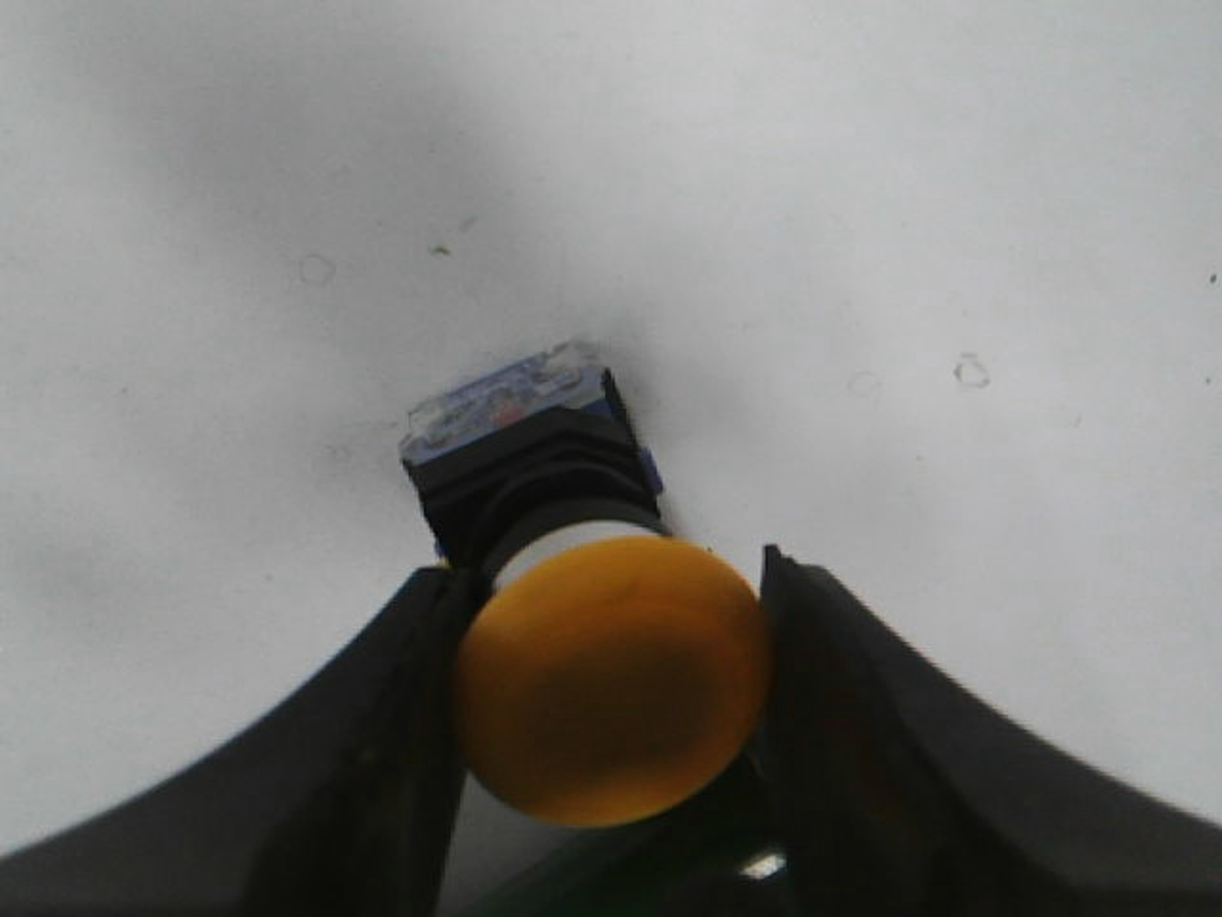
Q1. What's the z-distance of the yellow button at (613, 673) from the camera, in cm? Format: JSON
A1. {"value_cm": 10.5}

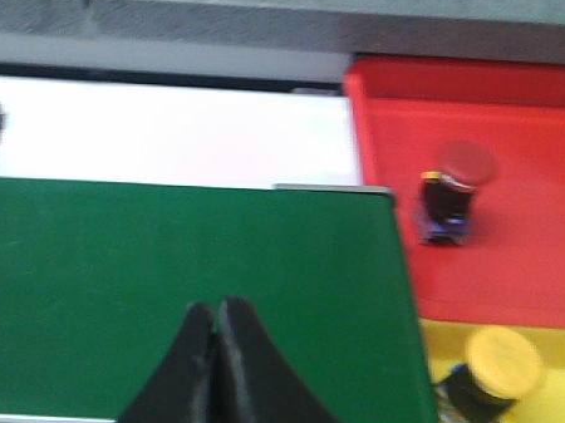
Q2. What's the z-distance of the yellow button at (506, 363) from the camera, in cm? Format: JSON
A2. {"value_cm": 31.6}

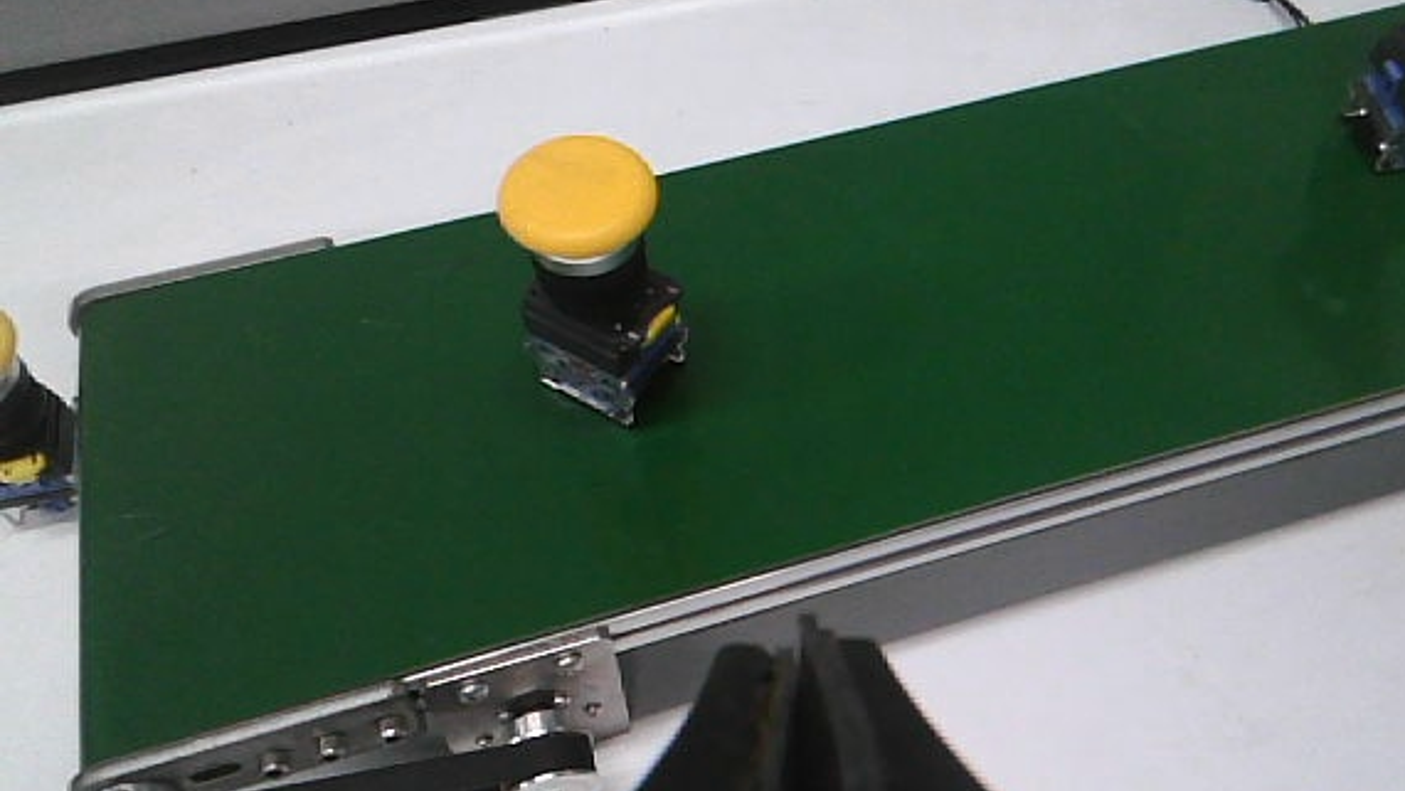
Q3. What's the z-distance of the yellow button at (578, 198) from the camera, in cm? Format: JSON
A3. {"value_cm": 28.5}

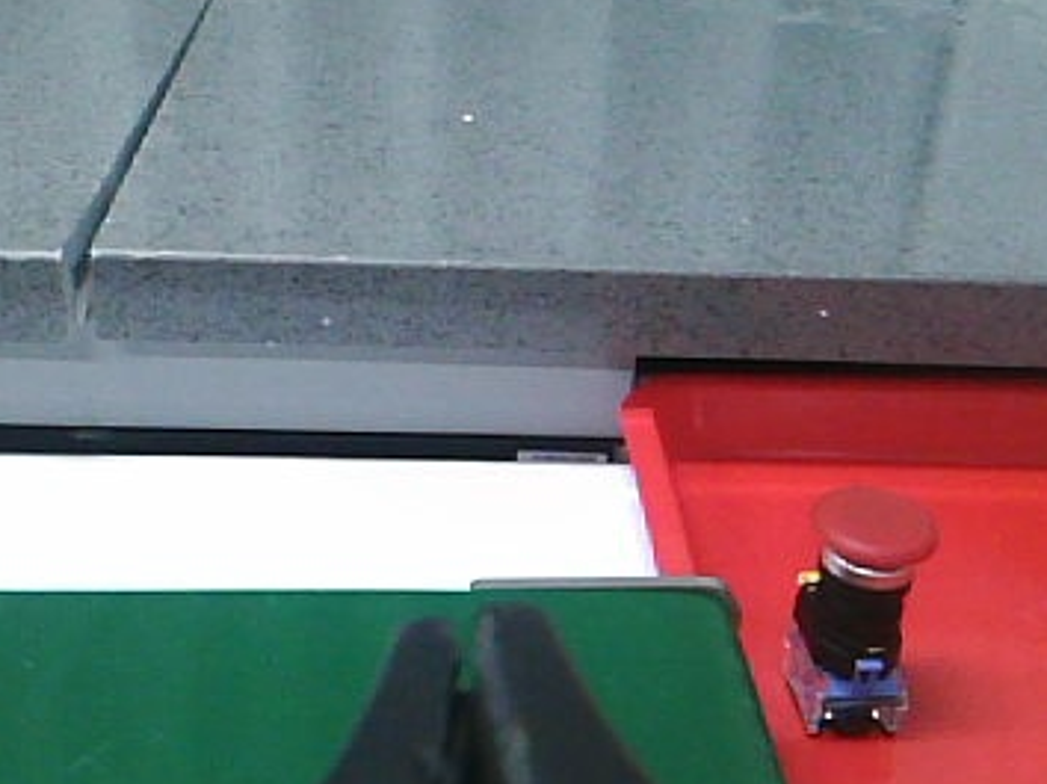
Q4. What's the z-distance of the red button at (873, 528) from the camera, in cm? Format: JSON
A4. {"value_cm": 45.1}

